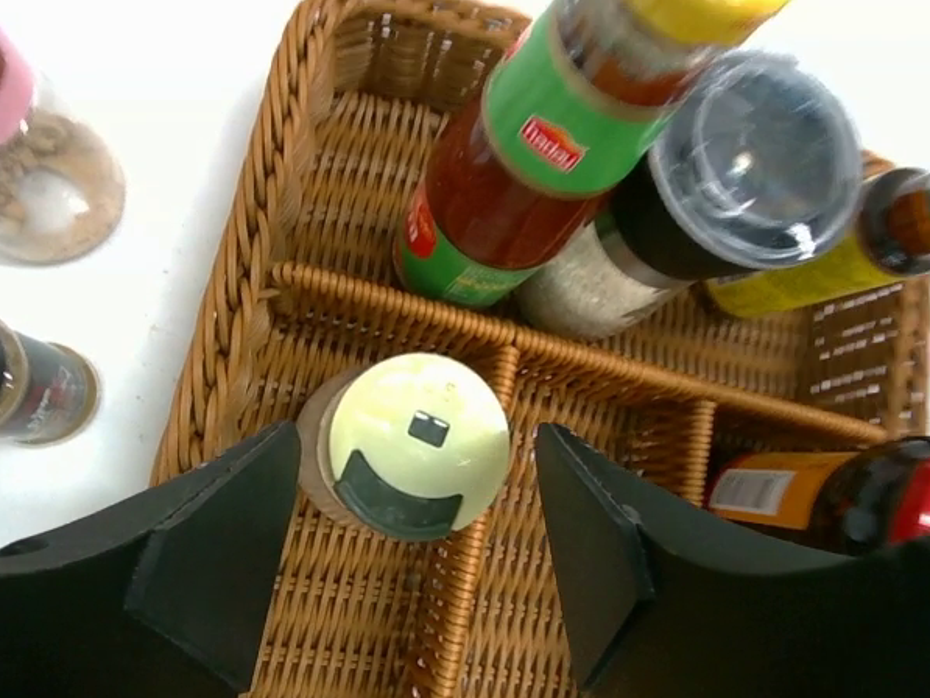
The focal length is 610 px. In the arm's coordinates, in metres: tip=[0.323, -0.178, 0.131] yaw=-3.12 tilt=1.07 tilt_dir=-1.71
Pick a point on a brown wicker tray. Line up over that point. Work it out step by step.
Brown wicker tray: at (260, 285)
Spot straight below the gripper: (413, 437)
Gap right in the image ≈ -0.039 m
Gap up in the image ≈ 0.055 m
Image right, in the arm's axes = (cos(yaw), sin(yaw)) = (cos(-3.12), sin(-3.12)) = (-1.000, -0.022)
Image up, in the arm's axes = (-sin(yaw), cos(yaw)) = (0.022, -1.000)
Move = gap right × image right + gap up × image up = -0.039 × (-1.000, -0.022) + 0.055 × (0.022, -1.000) = (0.040, -0.054) m
Goal = tip + move = (0.323, -0.178) + (0.040, -0.054) = (0.363, -0.232) m
Distance to move = √(0.040² + (-0.054)²) = 0.067 m
Lined up before the move (within 0.02 m)? 0.067 ≥ 0.02, so no
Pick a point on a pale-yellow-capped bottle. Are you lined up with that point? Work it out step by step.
Pale-yellow-capped bottle: at (419, 444)
Spot straight below the gripper: (413, 437)
Gap right in the image ≈ 0.002 m
Gap up in the image ≈ -0.002 m
Image right, in the arm's axes = (cos(yaw), sin(yaw)) = (cos(-3.12), sin(-3.12)) = (-1.000, -0.022)
Image up, in the arm's axes = (-sin(yaw), cos(yaw)) = (0.022, -1.000)
Move = gap right × image right + gap up × image up = 0.002 × (-1.000, -0.022) + (-0.002) × (0.022, -1.000) = (-0.002, 0.002) m
Goal = tip + move = (0.323, -0.178) + (-0.002, 0.002) = (0.321, -0.176) m
Distance to move = √((-0.002)² + 0.002²) = 0.003 m
Lined up (within 0.02 m)? 0.003 < 0.02, so yes
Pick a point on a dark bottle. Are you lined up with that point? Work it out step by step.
Dark bottle: at (8, 387)
Spot straight below the gripper: (413, 437)
Gap right in the image ≈ -0.104 m
Gap up in the image ≈ 0.015 m
Image right, in the arm's axes = (cos(yaw), sin(yaw)) = (cos(-3.12), sin(-3.12)) = (-1.000, -0.022)
Image up, in the arm's axes = (-sin(yaw), cos(yaw)) = (0.022, -1.000)
Move = gap right × image right + gap up × image up = -0.104 × (-1.000, -0.022) + 0.015 × (0.022, -1.000) = (0.104, -0.013) m
Goal = tip + move = (0.323, -0.178) + (0.104, -0.013) = (0.427, -0.191) m
Distance to move = √(0.104² + (-0.013)²) = 0.105 m
Lined up (within 0.02 m)? 0.105 ≥ 0.02, so no
